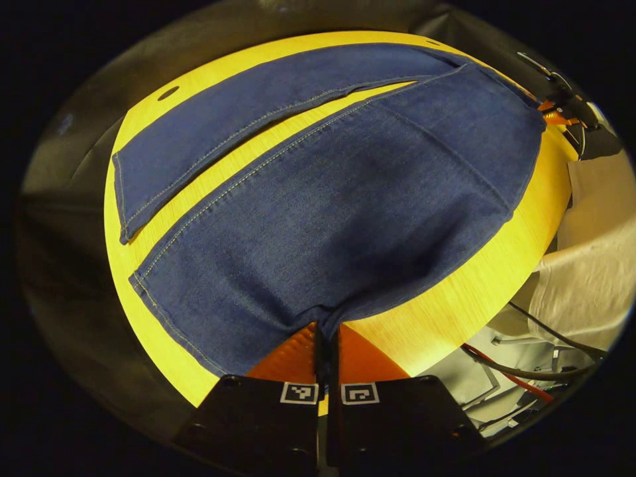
Distance of the yellow wooden table at (474,291) from the lens? No need to be exact.
About 12 centimetres from the camera.
Could you estimate how far the point at (458,216) is from the camera? No need to be exact.
The depth is 13 centimetres.
What's the depth of the point at (195,264) in this frame? No need to be exact.
I'd say 14 centimetres.
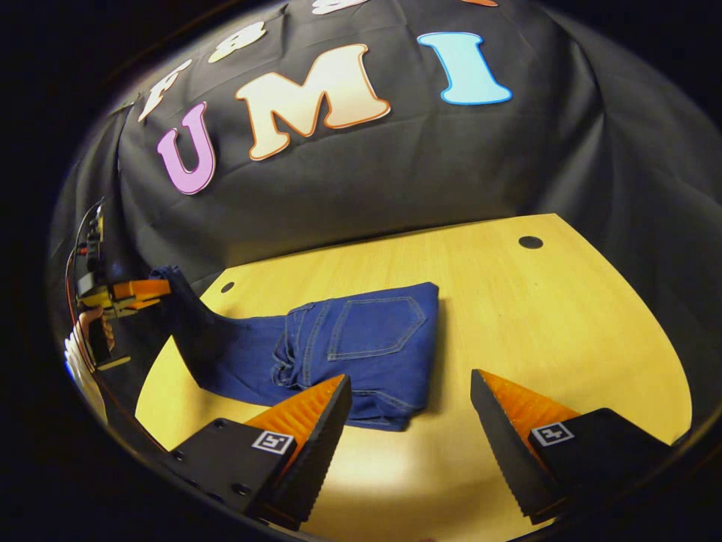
Distance of the point at (202,264) from the lens? No need to be exact.
About 85 centimetres from the camera.
Could you estimate how far the yellow wooden table at (565,324) is from the camera? No need to be exact.
The depth is 24 centimetres.
What's the depth of the point at (235,139) in this frame? No need to be exact.
I'd say 51 centimetres.
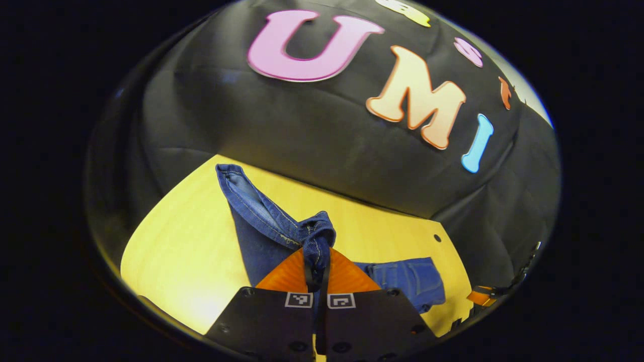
Distance of the point at (300,125) from the lens? No need to be exact.
About 41 centimetres from the camera.
Could you estimate how far the point at (344,147) is from the camera? No need to be exact.
The depth is 44 centimetres.
What's the depth of the point at (267,87) in this frame? No need to be exact.
I'd say 34 centimetres.
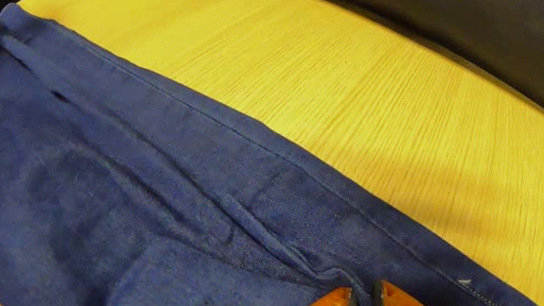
Distance of the point at (373,11) from the lens? No need to be exact.
About 30 centimetres from the camera.
Could you estimate how far the point at (238,289) is from the camera? No need to be exact.
The depth is 14 centimetres.
What's the depth of the point at (266,4) in this frame? No need to be exact.
I'd say 30 centimetres.
